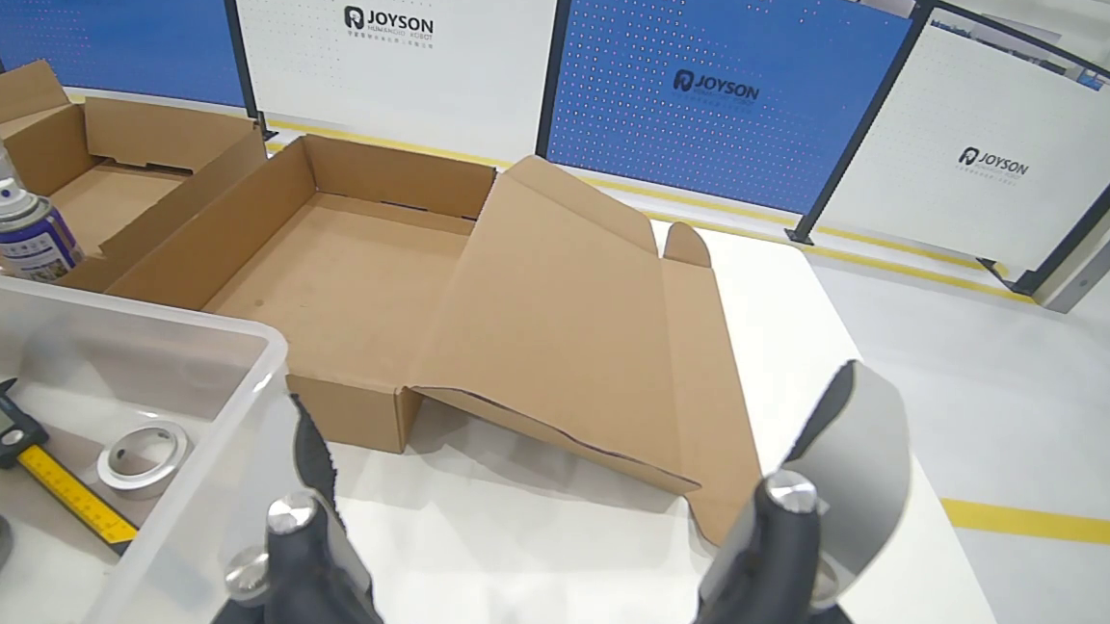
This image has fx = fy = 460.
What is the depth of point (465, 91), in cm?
219.8
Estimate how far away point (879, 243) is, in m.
2.49
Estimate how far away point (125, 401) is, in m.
0.30
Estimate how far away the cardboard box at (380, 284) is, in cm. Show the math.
Actual size ≈ 47.9 cm
Edges: (178, 231), (738, 379)
Size in pixels = √((738 - 178)² + (379 - 231)²) = 579 px
Distance = focal length · actual size / size in pixels = 460 · 47.9 / 579 = 38.1 cm
